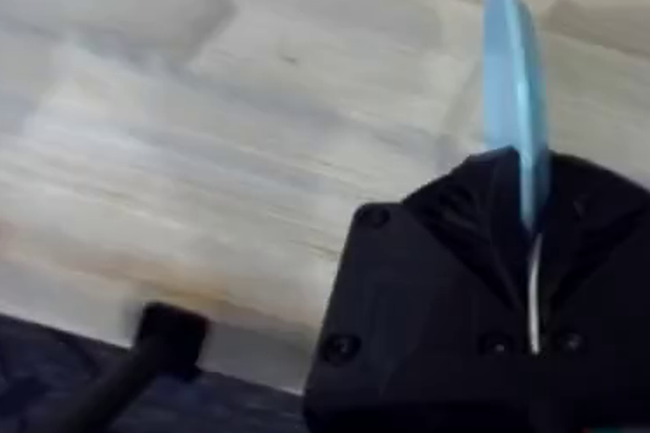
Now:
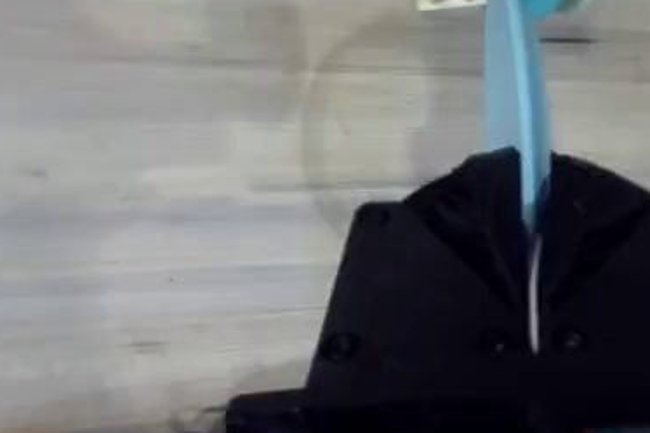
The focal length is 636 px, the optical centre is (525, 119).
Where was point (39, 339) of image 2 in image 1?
[248, 214]
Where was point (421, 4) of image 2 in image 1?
out of view
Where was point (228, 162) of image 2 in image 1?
[457, 102]
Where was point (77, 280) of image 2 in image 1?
[293, 171]
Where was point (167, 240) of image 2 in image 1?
[380, 160]
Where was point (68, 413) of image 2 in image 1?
[252, 289]
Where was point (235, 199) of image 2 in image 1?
[452, 140]
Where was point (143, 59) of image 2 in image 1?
out of view
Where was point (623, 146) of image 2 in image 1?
out of view
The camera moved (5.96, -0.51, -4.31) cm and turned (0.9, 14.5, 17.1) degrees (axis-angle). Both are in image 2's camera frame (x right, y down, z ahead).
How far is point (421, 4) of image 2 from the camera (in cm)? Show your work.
Same point in image 1: out of view, so can't triangulate
Depth ~ 48.0 cm
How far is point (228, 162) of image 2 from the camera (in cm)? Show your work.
Same point in image 1: (457, 102)
Lens distortion: small
Corrected for the turn = (457, 102) rotated by (-0.9, -14.5, -17.1) degrees = (288, 158)
Parallax in x = 288 - 228 = 60 px
Pixels from centre = 288 - 525 = -237 px
Depth = (focal length * move right - pixels from centre * move ahead) / parallax = (636 * 5.96 - (-237) * (-4.31)) / 60 = (3790.56 - 1021.47) / 60 = 2769.09 / 60 = 46.2 cm
